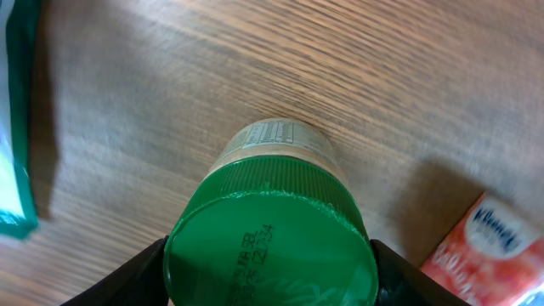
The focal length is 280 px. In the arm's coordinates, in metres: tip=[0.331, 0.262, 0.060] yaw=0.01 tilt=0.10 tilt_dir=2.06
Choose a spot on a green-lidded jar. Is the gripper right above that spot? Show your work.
Green-lidded jar: at (269, 245)
Going straight down, the gripper lands at: (268, 253)
Gap right in the picture ≈ 0.001 m
Gap up in the picture ≈ 0.015 m
Picture right, in the arm's axes = (cos(yaw), sin(yaw)) = (cos(0.01), sin(0.01)) = (1.000, 0.010)
Picture up, in the arm's axes = (-sin(yaw), cos(yaw)) = (-0.010, 1.000)
Move = gap right × picture right + gap up × picture up = 0.001 × (1.000, 0.010) + 0.015 × (-0.010, 1.000) = (0.001, 0.015) m
Target = tip + move = (0.331, 0.262) + (0.001, 0.015) = (0.332, 0.277) m
Distance to move = √(0.001² + 0.015²) = 0.015 m
Lined up (within 0.02 m)? 0.015 < 0.02, so yes
